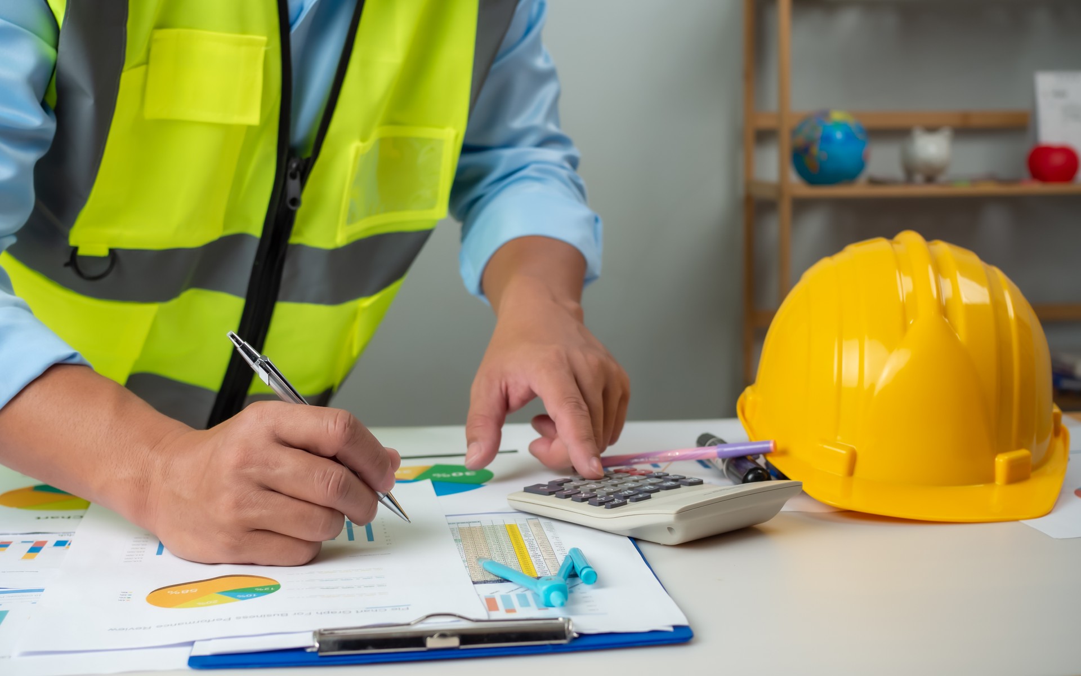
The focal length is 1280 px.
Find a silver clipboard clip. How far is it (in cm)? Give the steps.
Position in the image: (442, 636)
Edge pixels: (315, 640), (572, 630)
Size in the image = √((572 − 315)² + (640 − 630)²) = 257 px
Physical size ≈ 11.4 cm
Depth = focal length × physical size / size in the image = 1280 × 11.4 / 257 = 56.8 cm
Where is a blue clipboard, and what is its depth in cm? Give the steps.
Position in the image: (452, 652)
Edge pixels: (188, 665), (689, 631)
Size in the image = √((689 − 188)² + (665 − 631)²) = 502 px
Physical size ≈ 22.2 cm
Depth = focal length × physical size / size in the image = 1280 × 22.2 / 502 = 56.6 cm
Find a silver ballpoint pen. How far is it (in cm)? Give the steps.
Position in the image: (292, 398)
Edge pixels: (229, 331), (409, 521)
Size in the image = √((409 − 229)² + (521 − 331)²) = 262 px
Physical size ≈ 13.7 cm
Depth = focal length × physical size / size in the image = 1280 × 13.7 / 262 = 66.9 cm
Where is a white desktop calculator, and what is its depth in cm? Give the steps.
Position in the image: (654, 504)
Edge pixels: (507, 500), (797, 493)
Size in the image = √((797 − 507)² + (500 − 493)²) = 290 px
Physical size ≈ 15.5 cm
Depth = focal length × physical size / size in the image = 1280 × 15.5 / 290 = 68.4 cm
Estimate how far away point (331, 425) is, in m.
0.64
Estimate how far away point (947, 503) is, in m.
0.72
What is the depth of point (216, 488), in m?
0.64
